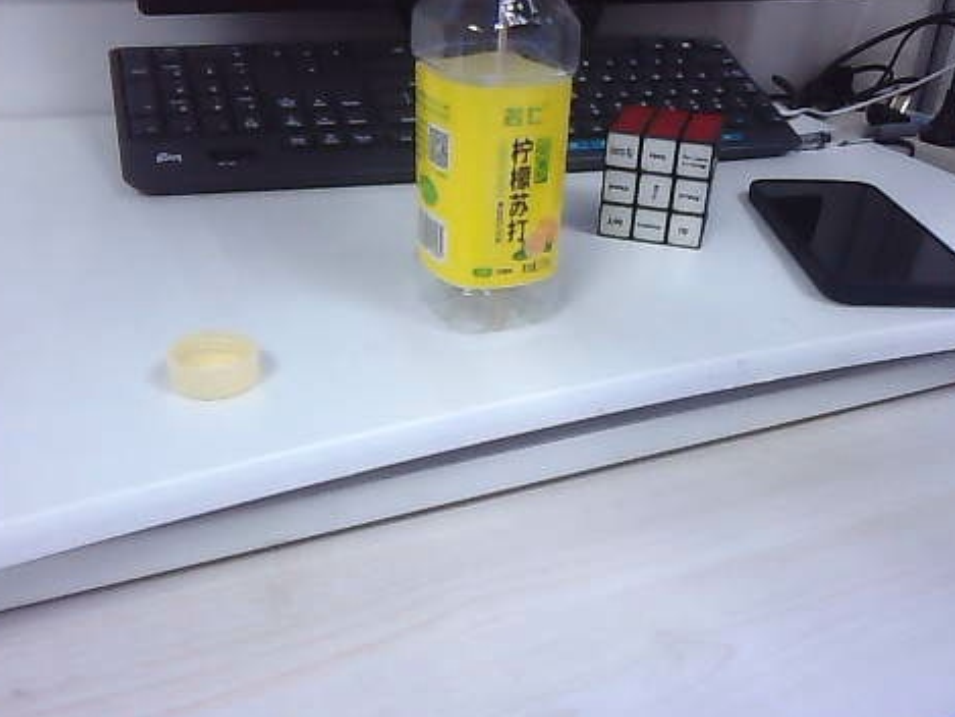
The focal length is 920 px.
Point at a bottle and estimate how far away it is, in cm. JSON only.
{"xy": [495, 29], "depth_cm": 34.8}
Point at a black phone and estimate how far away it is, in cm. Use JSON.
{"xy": [858, 243], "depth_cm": 50.0}
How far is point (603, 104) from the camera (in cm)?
63.6
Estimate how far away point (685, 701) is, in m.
0.317
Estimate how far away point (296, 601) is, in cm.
34.4
